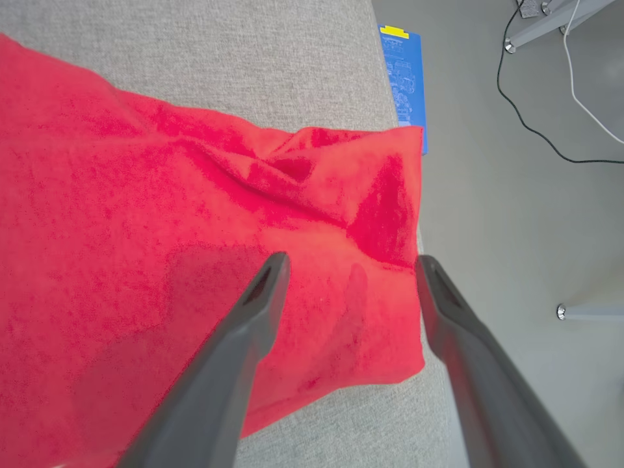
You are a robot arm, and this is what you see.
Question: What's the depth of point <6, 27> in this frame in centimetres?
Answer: Approximately 15.6 cm.

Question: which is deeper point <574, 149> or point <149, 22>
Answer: The more distant is point <574, 149>.

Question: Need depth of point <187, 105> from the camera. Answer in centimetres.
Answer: Maybe 18.1 cm.

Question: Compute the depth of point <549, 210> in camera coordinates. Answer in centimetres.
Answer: Around 91.1 cm.

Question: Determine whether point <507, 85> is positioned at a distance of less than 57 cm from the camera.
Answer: no

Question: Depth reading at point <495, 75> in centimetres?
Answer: Looks like 91.7 cm.

